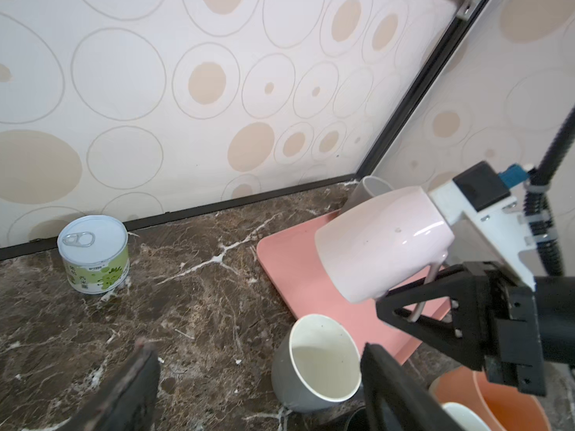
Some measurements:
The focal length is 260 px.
How far is the spot at pixel x=303, y=84 from me, looking through this camera in centimeters?
=> ~47.7 centimetres
Of the two, the spot at pixel x=554, y=201 and the spot at pixel x=517, y=381, which one is farther back?
=> the spot at pixel x=554, y=201
dist the spot at pixel x=85, y=55 to the spot at pixel x=517, y=381 in centimeters?
=> ~45.9 centimetres
Is the spot at pixel x=241, y=293 out past 90 centimetres from the camera?
=> no
Is distance camera to the spot at pixel x=85, y=55 smaller than 16 centimetres?
=> no
How long would a straight line from the spot at pixel x=241, y=293 to the spot at pixel x=11, y=46 be in centimeters?
=> ~37.5 centimetres
